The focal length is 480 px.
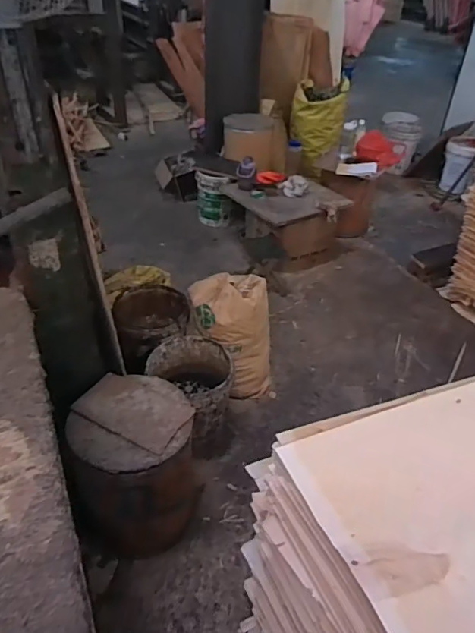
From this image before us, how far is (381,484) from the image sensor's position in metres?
0.82

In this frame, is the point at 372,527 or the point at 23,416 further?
the point at 23,416

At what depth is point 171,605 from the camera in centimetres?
140.2

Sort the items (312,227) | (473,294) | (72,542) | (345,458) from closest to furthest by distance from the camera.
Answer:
1. (72,542)
2. (345,458)
3. (473,294)
4. (312,227)

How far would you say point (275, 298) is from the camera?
256.3cm

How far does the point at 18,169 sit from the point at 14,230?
0.482 feet

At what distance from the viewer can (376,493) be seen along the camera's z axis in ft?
2.63

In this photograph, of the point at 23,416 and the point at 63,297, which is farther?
the point at 63,297

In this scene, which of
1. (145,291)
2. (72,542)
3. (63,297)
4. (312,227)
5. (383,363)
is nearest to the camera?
(72,542)

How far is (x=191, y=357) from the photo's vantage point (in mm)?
1809

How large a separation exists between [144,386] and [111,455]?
0.839 ft

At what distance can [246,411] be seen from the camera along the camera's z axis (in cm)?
196.6

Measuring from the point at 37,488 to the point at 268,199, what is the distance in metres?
2.24

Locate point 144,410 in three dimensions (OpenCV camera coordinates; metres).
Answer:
(-0.267, 0.269, 1.370)

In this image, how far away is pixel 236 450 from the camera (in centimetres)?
180.2

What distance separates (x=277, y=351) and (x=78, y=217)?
1267 mm

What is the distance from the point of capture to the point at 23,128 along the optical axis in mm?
1045

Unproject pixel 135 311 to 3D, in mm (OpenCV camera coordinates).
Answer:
(-467, -23, 2186)

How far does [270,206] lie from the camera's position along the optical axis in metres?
2.71

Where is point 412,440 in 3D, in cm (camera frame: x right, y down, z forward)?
(32.8, 23.2, 89.4)

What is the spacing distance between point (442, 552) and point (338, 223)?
235.3cm

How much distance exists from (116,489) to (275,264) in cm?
170.0
